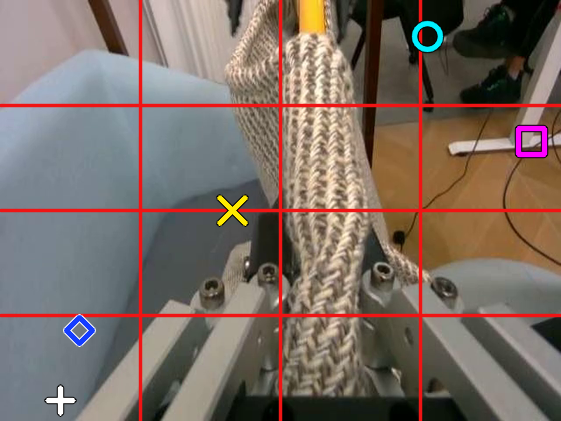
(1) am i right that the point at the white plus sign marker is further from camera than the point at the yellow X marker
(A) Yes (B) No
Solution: (B) No
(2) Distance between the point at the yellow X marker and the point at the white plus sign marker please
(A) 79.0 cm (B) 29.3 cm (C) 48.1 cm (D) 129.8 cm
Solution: (C) 48.1 cm
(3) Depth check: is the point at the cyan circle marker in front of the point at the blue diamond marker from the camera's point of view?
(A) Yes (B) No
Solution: (B) No
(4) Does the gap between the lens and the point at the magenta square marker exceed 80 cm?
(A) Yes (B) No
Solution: (A) Yes
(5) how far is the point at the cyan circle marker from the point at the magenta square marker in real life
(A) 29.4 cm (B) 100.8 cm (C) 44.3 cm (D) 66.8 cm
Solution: (D) 66.8 cm
